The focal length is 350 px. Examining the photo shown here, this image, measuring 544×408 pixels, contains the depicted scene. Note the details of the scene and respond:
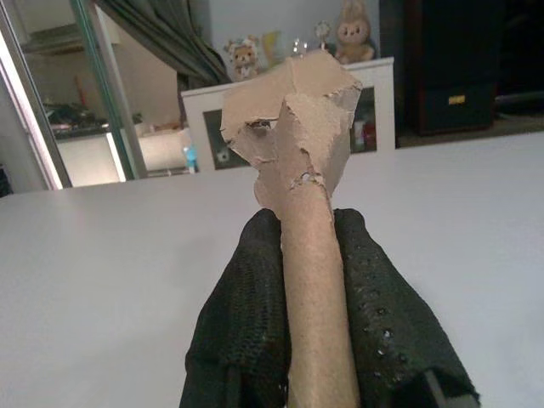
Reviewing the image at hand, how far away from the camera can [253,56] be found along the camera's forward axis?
1.192m

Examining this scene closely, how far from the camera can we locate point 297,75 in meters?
0.136

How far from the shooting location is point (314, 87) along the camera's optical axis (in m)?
0.126

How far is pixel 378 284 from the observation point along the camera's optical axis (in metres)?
0.063

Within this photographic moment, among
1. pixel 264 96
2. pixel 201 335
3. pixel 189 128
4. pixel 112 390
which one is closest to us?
pixel 201 335

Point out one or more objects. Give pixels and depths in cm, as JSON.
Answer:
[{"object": "tube", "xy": [305, 221], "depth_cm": 7.7}]

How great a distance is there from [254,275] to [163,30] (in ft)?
4.556

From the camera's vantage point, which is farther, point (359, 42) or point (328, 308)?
point (359, 42)

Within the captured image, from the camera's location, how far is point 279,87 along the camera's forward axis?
0.137m

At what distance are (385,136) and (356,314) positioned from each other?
107.8 centimetres

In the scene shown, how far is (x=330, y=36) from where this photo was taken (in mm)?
1179

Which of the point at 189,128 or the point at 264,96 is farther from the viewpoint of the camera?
the point at 189,128

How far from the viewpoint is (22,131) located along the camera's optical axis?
140.4 cm

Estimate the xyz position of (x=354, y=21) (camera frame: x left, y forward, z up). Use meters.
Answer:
(-0.268, 1.132, 0.607)

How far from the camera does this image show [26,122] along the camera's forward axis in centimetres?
137.5

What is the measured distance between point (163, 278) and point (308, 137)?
31.5 cm

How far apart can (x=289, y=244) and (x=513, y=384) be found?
198 mm

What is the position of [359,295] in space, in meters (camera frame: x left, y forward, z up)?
(-0.016, 0.062, -0.016)
